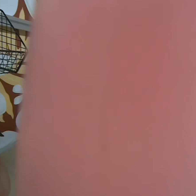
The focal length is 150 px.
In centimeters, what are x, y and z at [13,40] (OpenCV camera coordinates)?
(-26.0, -17.1, 56.3)

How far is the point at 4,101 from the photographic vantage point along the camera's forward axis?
1.936 ft

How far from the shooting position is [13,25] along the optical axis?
1.745 feet

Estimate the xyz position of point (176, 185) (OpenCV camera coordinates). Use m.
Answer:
(0.031, 0.033, 0.052)

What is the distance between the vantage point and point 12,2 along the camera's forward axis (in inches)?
21.03

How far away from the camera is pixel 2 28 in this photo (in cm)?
51.4

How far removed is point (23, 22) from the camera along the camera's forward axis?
1.803 ft

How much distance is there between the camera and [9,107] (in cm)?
61.2

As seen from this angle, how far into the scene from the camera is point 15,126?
0.649 meters

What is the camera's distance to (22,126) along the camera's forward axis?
0.253 ft

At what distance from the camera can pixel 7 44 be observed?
54.7 centimetres

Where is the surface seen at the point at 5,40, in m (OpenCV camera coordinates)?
(-0.268, -0.161, 0.538)
